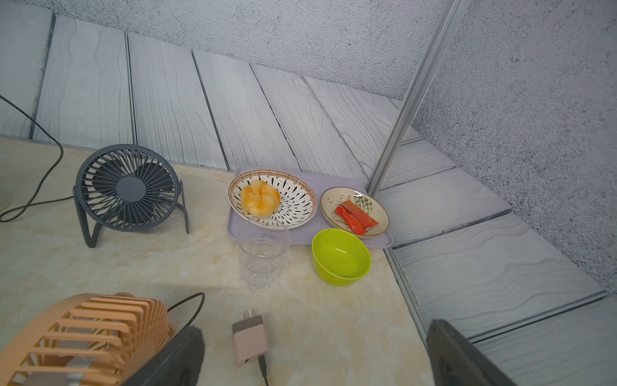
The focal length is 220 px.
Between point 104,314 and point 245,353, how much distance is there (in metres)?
0.155

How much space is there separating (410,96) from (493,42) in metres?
0.217

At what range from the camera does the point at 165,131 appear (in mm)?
536

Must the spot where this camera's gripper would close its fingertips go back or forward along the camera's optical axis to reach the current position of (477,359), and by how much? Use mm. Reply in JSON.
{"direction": "back", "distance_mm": 29}

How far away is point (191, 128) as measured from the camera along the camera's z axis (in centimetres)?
54.4

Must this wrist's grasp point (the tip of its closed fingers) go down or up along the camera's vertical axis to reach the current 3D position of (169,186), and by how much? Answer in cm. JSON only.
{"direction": "up", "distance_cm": 8.0}

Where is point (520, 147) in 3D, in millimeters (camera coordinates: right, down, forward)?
(470, -120, 471)

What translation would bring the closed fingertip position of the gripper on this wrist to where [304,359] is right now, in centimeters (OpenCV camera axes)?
(-0.3, 14.4, 19.9)

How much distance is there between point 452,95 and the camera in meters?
0.597

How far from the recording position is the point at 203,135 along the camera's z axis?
0.551m

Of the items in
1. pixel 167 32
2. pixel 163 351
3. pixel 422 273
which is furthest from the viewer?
pixel 167 32

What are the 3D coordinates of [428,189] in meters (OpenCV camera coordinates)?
(0.320, -0.040, 0.560)

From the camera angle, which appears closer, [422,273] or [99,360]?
[99,360]

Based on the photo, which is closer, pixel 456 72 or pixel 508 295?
pixel 508 295

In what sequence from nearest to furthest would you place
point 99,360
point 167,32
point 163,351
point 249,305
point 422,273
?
point 163,351 → point 99,360 → point 249,305 → point 422,273 → point 167,32

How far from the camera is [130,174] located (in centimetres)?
33.8

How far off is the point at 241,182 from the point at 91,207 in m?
0.249

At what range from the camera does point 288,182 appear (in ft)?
1.741

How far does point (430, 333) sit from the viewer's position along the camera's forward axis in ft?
0.285

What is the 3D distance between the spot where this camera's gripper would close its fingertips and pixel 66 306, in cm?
20.3

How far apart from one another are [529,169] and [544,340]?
32.1 centimetres

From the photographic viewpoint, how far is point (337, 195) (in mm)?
555

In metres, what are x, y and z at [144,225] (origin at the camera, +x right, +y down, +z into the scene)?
(-0.258, 0.029, 0.344)

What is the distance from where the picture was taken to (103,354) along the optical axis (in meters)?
0.151

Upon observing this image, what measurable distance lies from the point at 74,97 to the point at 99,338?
592 millimetres

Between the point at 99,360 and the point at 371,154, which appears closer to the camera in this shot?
the point at 99,360

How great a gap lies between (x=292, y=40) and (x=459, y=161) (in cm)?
56.7
